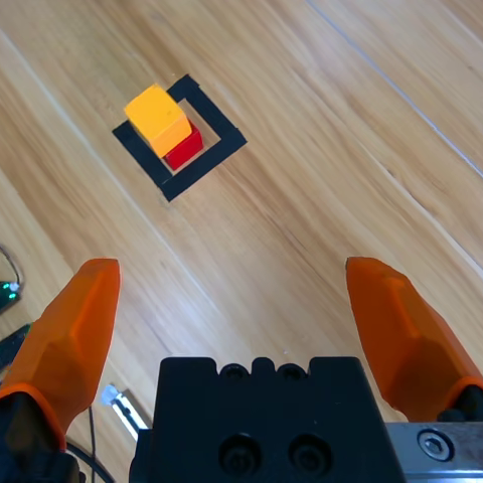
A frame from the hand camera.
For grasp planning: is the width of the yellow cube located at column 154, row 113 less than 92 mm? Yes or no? yes
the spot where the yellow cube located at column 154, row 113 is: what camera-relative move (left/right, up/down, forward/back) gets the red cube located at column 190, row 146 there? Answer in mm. left by 28 mm, up by 16 mm and back by 49 mm
